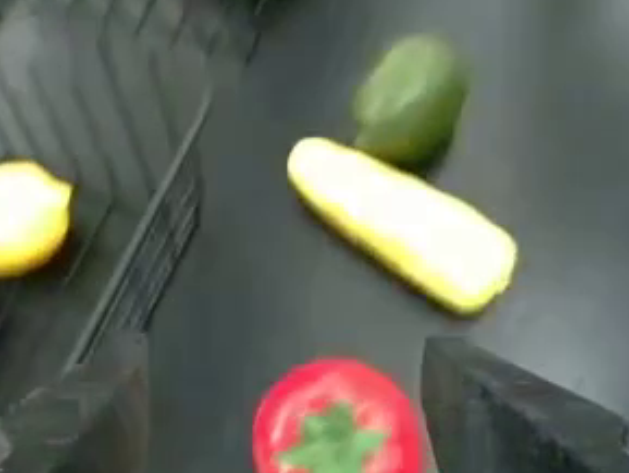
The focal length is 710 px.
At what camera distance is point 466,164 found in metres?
0.383

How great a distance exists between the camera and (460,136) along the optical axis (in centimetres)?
39.0

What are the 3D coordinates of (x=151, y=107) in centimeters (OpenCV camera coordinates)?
(-9.7, -7.6, 41.0)

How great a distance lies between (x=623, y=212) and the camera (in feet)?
1.207

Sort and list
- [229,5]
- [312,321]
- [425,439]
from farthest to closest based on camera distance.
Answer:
[229,5]
[312,321]
[425,439]

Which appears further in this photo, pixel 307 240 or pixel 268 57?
pixel 268 57

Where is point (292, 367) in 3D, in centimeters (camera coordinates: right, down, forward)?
(-1.1, 6.4, 34.4)

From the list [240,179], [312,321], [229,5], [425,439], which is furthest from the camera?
[229,5]

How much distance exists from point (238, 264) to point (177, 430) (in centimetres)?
8.9

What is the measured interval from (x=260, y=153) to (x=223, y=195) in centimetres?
3.2

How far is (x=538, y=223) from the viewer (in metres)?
0.368

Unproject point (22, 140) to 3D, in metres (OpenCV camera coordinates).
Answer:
(-0.175, -0.058, 0.406)

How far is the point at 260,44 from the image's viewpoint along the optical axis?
423mm

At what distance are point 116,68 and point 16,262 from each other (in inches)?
5.71

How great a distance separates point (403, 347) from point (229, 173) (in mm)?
133

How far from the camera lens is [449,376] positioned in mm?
97

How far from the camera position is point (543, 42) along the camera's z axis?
0.411 m

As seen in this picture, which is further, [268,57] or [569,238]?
[268,57]

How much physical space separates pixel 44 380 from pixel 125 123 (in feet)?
0.509

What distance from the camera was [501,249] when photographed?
1.078 feet

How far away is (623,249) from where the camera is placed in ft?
1.183

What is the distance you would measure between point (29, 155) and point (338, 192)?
7.46 inches

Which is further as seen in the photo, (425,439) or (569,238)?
(569,238)
